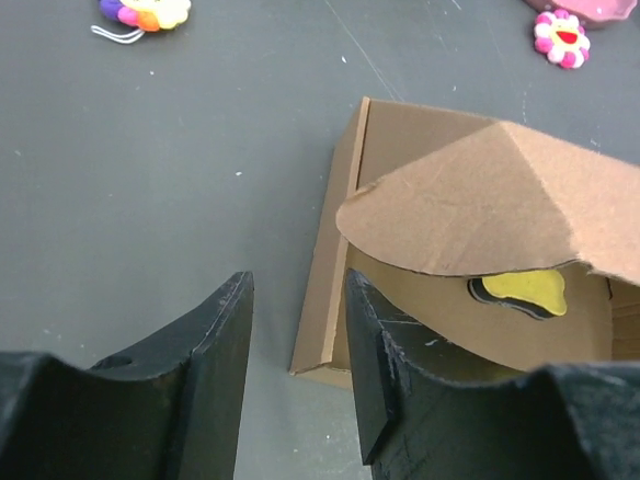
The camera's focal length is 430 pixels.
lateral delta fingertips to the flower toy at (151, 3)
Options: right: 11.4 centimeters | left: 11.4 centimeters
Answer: left: 11.4 centimeters
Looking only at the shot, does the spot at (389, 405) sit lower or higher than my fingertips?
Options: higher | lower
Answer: lower
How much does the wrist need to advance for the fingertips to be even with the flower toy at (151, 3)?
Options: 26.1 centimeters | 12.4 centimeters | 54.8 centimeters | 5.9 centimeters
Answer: 26.1 centimeters
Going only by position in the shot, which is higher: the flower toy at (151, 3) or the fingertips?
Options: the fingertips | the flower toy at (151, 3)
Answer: the flower toy at (151, 3)
